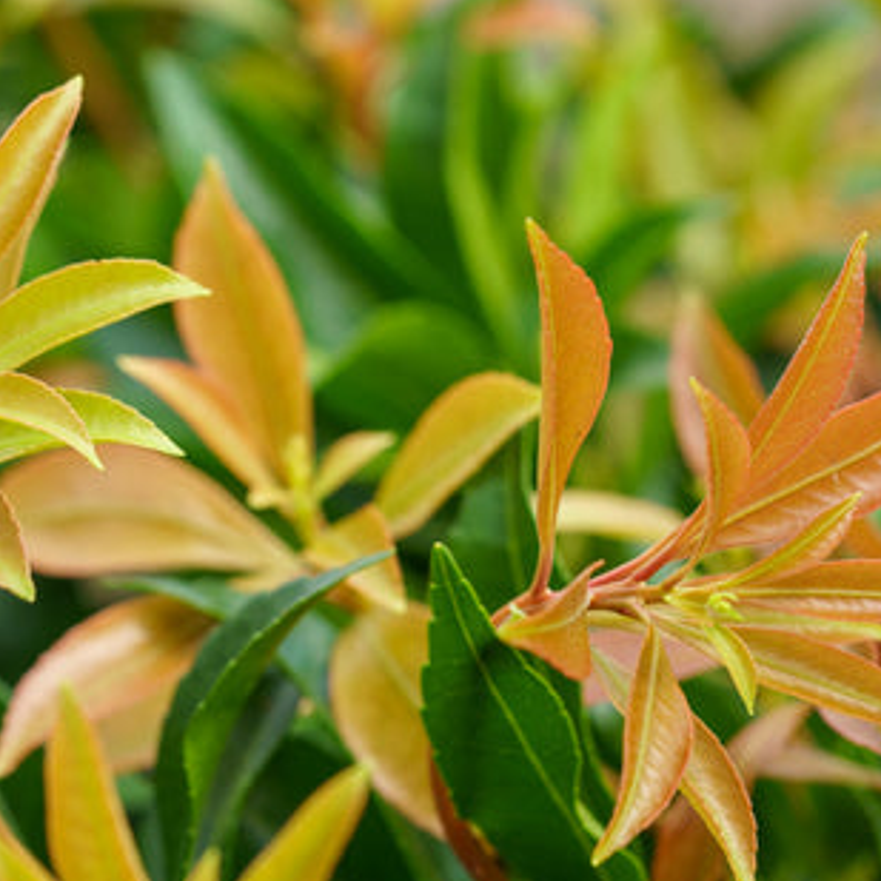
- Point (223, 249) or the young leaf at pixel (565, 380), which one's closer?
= young leaf at pixel (565, 380)
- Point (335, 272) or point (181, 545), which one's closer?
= point (181, 545)
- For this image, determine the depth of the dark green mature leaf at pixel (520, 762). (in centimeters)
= 39.9
